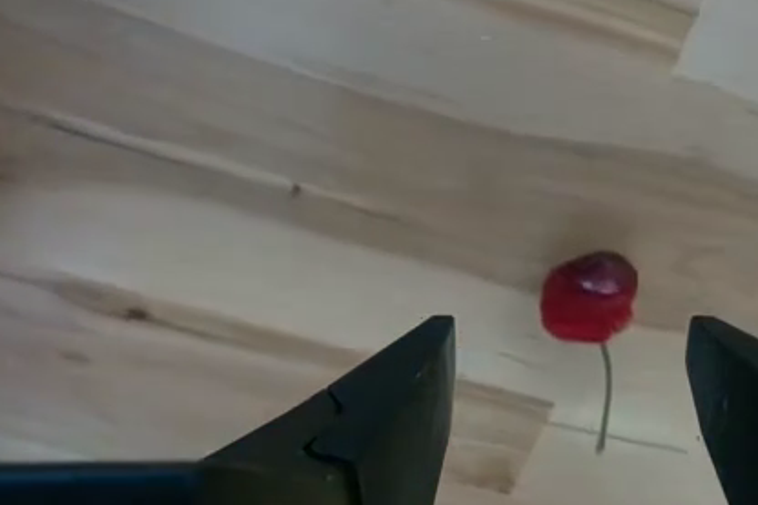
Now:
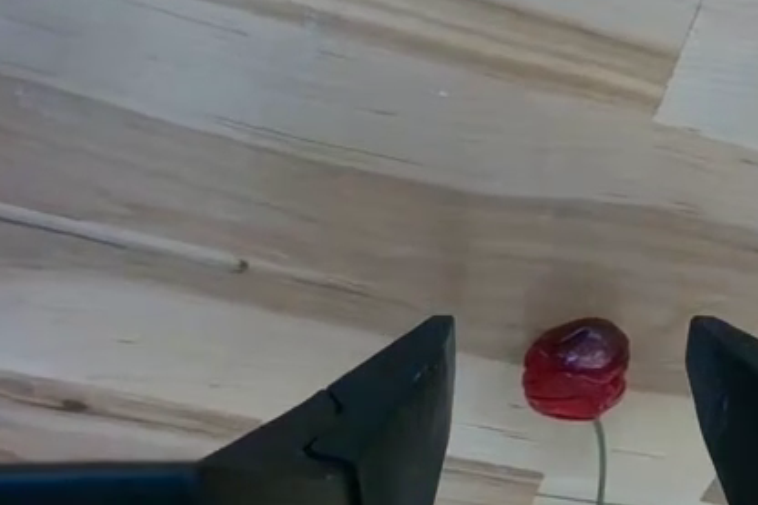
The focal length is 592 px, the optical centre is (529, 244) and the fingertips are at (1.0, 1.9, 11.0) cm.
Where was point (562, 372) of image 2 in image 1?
[576, 300]
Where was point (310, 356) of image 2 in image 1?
[349, 280]
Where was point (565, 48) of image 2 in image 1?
[596, 1]
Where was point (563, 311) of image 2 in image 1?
[579, 244]
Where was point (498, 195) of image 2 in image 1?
[527, 135]
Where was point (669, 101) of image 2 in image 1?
[687, 55]
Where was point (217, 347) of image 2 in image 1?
[269, 266]
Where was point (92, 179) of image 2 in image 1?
[169, 103]
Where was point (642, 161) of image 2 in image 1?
[659, 109]
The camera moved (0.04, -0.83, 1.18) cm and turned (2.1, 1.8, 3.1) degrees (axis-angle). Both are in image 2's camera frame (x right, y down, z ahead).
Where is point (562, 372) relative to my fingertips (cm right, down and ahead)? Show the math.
In image 1: (576, 300)
Lens distortion: small
With the camera's turn undone = (576, 300) rotated by (-2.1, -1.8, -3.1) degrees = (561, 320)
Parallax in y = 320 - 372 = -52 px
Pixels from centre = 320 - 244 = 76 px
Depth = (focal length * move down - pixels from centre * move ahead) / parallax = (592 * (-0.83) - 76 * 1.18) / (-52) = (-491.36 - 89.68) / (-52) = -581.04 / (-52) = 11.2 cm
Right of the camera = (x - centre x) * depth / focal length = (562 - 529) * 11.2 / 592 = 0.6 cm
Down from the camera = (y - centre y) * depth / focal length = (372 - 244) * 11.2 / 592 = 2.4 cm
From the fingertips = (right, down, depth) - fingertips = (0.6, 2.4, 11.2) - (1.0, 1.9, 11.0) = (-0.4, 0.5, 0.2) cm
Between the fingers? yes
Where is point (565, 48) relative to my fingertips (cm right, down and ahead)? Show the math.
In image 1: (596, 1)
Lens distortion: small
With the camera's turn undone = (596, 1) rotated by (-2.1, -1.8, -3.1) degrees = (564, 24)
Parallax in y = 24 - 48 = -24 px
Pixels from centre = 24 - 244 = -220 px
Depth = (focal length * move down - pixels from centre * move ahead) / parallax = (592 * (-0.83) - (-220) * 1.18) / (-24) = (-491.36 - (-259.6)) / (-24) = -231.76 / (-24) = 9.7 cm
Right of the camera = (x - centre x) * depth / focal length = (565 - 529) * 9.7 / 592 = 0.6 cm
Down from the camera = (y - centre y) * depth / focal length = (48 - 244) * 9.7 / 592 = -3.2 cm
From the fingertips = (right, down, depth) - fingertips = (0.6, -3.2, 9.7) - (1.0, 1.9, 11.0) = (-0.4, -5.1, -1.3) cm
Between the fingers? no
